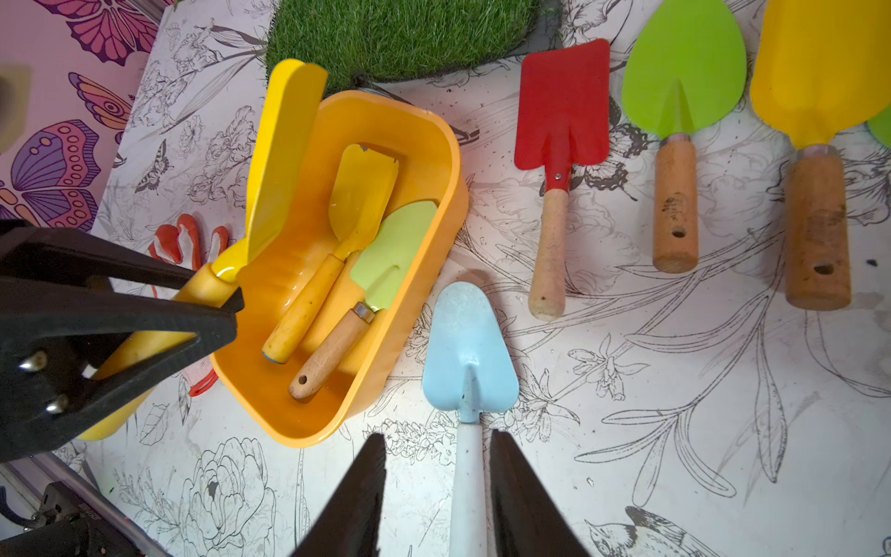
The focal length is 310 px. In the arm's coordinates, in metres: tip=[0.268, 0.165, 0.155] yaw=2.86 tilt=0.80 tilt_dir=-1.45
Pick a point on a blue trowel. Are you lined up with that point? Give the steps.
Blue trowel: at (471, 351)
Spot straight below the gripper: (513, 402)
Error right in the image ≈ -0.030 m
Error up in the image ≈ 0.033 m
Image right, in the arm's axes = (cos(yaw), sin(yaw)) = (cos(2.86), sin(2.86)) = (-0.961, 0.278)
Image up, in the arm's axes = (-sin(yaw), cos(yaw)) = (-0.278, -0.961)
Move = error right · image right + error up · image up = -0.030 · (-0.961, 0.278) + 0.033 · (-0.278, -0.961) = (0.020, -0.040) m
Target = tip + move = (0.268, 0.165) + (0.020, -0.040) = (0.288, 0.125) m
Distance to move = √(0.020² + (-0.040)²) = 0.045 m
Lined up (within 0.02 m)? 0.045 ≥ 0.02, so no
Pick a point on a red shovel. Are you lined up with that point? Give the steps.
Red shovel: at (561, 105)
Spot straight below the gripper: (513, 402)
Error right in the image ≈ 0.049 m
Error up in the image ≈ 0.206 m
Image right, in the arm's axes = (cos(yaw), sin(yaw)) = (cos(2.86), sin(2.86)) = (-0.961, 0.278)
Image up, in the arm's axes = (-sin(yaw), cos(yaw)) = (-0.278, -0.961)
Move = error right · image right + error up · image up = 0.049 · (-0.961, 0.278) + 0.206 · (-0.278, -0.961) = (-0.104, -0.184) m
Target = tip + move = (0.268, 0.165) + (-0.104, -0.184) = (0.164, -0.019) m
Distance to move = √((-0.104)² + (-0.184)²) = 0.211 m
Lined up (within 0.02 m)? 0.211 ≥ 0.02, so no
